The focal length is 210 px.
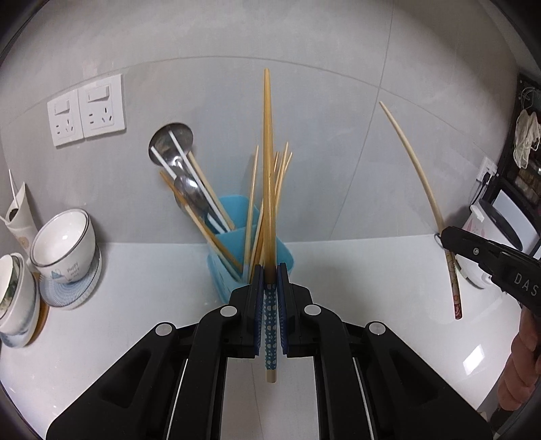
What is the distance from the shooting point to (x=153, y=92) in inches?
8.29

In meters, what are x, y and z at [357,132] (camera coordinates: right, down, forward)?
(0.146, -0.147, 0.297)

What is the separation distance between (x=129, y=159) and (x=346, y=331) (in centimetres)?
34.8

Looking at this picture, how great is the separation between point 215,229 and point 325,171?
204mm

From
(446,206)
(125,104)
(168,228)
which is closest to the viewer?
(125,104)

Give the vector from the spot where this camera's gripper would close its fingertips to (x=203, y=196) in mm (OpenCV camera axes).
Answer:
(-85, -69, 131)

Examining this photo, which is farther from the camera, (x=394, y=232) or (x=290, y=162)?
(x=394, y=232)

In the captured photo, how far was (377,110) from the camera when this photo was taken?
0.27 m

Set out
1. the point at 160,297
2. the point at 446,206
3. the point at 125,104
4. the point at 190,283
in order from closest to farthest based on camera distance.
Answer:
the point at 125,104 → the point at 160,297 → the point at 190,283 → the point at 446,206

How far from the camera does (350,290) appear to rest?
1.192ft

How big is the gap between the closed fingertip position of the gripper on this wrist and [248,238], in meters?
0.14

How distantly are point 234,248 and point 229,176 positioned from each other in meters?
0.12

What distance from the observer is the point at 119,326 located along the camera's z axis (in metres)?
0.24

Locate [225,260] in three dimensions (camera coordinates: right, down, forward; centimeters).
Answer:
(-5.5, 4.9, 26.0)

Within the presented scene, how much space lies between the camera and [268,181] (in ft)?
0.42

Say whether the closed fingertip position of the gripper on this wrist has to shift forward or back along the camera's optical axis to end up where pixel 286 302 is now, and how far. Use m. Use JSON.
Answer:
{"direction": "back", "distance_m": 0.042}

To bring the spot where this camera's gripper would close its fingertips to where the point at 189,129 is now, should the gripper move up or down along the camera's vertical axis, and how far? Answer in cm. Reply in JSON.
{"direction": "up", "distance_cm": 15.3}

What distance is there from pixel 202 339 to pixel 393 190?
17.89 inches

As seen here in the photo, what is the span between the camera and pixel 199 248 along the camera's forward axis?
398 mm

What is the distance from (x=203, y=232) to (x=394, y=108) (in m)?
0.36

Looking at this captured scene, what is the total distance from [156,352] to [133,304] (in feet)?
1.03

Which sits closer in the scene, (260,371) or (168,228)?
(260,371)

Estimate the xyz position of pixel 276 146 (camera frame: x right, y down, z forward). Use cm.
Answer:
(1.2, -11.4, 29.9)

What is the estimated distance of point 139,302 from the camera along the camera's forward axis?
28.6cm

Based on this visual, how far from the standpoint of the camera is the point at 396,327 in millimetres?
302

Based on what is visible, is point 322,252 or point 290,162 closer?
point 290,162

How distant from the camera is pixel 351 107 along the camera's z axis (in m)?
0.27
